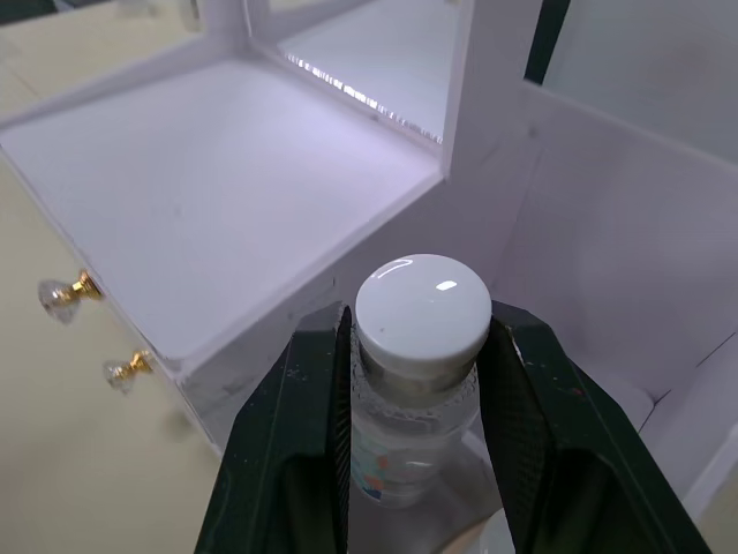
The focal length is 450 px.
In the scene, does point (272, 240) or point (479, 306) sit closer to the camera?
point (479, 306)

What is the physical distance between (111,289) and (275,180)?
69 millimetres

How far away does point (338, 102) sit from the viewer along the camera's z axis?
0.703 feet

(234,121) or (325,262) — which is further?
(234,121)

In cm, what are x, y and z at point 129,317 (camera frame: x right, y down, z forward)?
(-7.1, 1.4, 13.3)

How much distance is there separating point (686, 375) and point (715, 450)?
124mm

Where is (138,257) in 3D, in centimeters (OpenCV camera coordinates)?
(-7.6, -0.4, 14.8)

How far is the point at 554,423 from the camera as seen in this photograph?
62 mm

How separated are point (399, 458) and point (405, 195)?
85mm

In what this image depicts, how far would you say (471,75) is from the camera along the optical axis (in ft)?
0.437

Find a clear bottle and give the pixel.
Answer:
(421,304)

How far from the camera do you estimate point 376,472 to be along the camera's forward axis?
124 mm

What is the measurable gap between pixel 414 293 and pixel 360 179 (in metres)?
0.098

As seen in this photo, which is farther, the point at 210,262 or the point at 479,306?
the point at 210,262

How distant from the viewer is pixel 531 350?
7.3 centimetres

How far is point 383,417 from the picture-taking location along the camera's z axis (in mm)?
95

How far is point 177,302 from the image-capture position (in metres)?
0.137

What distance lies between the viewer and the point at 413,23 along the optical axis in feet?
0.865
